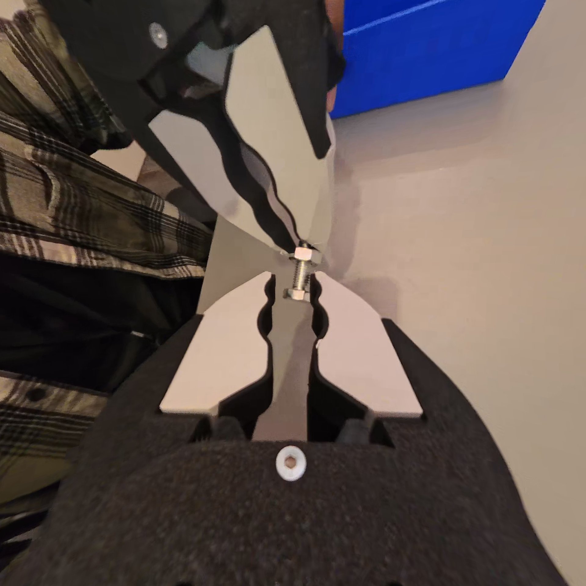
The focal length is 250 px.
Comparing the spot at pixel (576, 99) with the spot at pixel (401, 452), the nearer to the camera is the spot at pixel (401, 452).
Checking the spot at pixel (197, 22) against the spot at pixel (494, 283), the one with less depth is the spot at pixel (197, 22).
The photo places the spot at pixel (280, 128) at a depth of 9.1cm.
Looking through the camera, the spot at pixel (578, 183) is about 23.8cm away.
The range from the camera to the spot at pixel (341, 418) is 6.9cm.
